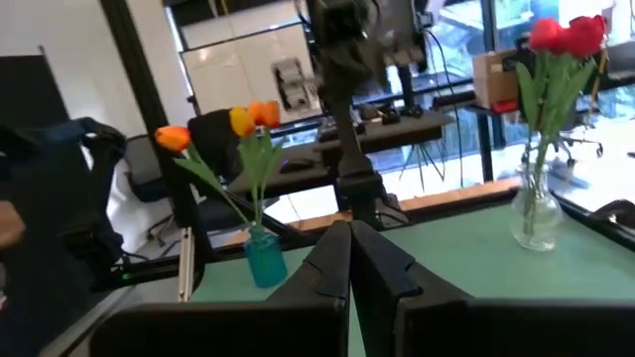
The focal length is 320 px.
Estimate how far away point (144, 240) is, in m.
3.158
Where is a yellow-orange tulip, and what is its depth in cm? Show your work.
Pixel: (270, 108)
Edges: (271, 101), (271, 127)
Size in the image = 127 − 101 = 26 px
Physical size ≈ 4.3 cm
Distance from the camera = focal length × physical size ÷ size in the image = 320 × 4.3 ÷ 26 = 52.9 cm
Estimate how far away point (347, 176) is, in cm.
63.9
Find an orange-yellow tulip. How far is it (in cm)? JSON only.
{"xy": [173, 138], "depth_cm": 44.7}
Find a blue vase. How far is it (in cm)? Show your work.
Pixel: (263, 251)
Edges: (248, 260), (281, 251)
Size in the image = √((281 − 248)² + (260 − 251)²) = 34 px
Physical size ≈ 6.0 cm
Distance from the camera = focal length × physical size ÷ size in the image = 320 × 6.0 ÷ 34 = 56.5 cm
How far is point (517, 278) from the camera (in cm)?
45.8
